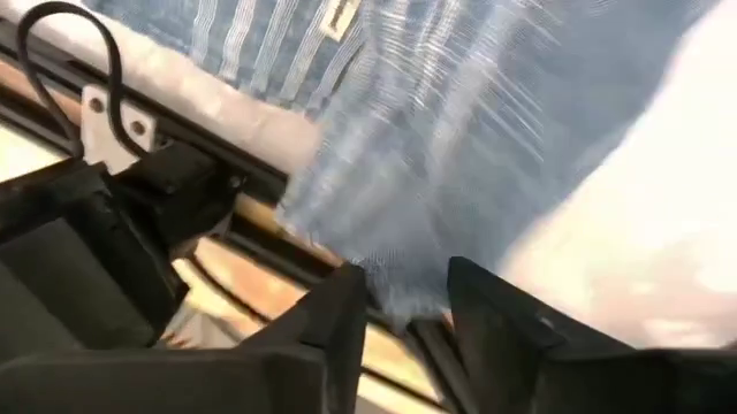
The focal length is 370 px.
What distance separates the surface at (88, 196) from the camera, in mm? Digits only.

145

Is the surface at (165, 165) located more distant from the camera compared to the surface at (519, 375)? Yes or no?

yes

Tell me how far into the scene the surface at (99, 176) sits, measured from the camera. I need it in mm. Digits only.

157

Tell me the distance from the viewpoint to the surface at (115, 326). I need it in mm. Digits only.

144

